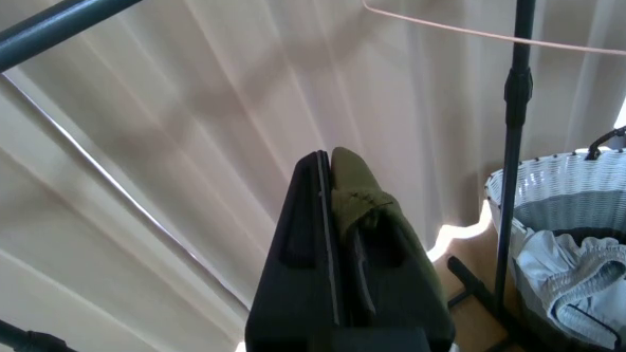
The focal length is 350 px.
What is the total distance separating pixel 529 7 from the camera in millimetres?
400

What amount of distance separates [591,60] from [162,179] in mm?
1139

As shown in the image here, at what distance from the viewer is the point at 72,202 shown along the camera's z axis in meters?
0.630

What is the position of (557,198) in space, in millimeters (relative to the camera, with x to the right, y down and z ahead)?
(587, 53, 845)

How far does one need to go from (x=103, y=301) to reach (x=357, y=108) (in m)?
0.694

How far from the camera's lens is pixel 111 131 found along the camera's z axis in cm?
55.1

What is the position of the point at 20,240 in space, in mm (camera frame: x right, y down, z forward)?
(-510, 113, 584)

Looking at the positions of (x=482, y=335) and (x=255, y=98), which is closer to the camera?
(x=255, y=98)

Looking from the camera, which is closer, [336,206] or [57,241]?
[336,206]

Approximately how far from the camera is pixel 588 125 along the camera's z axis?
3.733 feet

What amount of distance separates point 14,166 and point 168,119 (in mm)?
261

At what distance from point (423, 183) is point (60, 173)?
32.39 inches

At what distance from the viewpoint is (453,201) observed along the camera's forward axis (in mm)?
1090

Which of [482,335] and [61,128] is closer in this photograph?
[61,128]

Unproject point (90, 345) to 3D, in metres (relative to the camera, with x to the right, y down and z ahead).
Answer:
(-0.552, 0.420, 0.835)

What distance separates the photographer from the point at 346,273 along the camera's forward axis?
0.087 m

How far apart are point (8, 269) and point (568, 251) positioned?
1.019m

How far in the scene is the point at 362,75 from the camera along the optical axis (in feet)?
2.342

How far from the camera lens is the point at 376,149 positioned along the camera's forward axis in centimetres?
85.0

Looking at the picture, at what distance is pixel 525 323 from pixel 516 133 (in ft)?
2.137

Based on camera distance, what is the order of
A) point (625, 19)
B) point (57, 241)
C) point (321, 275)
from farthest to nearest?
point (625, 19) > point (57, 241) > point (321, 275)

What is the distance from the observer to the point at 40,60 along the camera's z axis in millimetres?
453

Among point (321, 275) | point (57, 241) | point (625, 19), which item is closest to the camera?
point (321, 275)
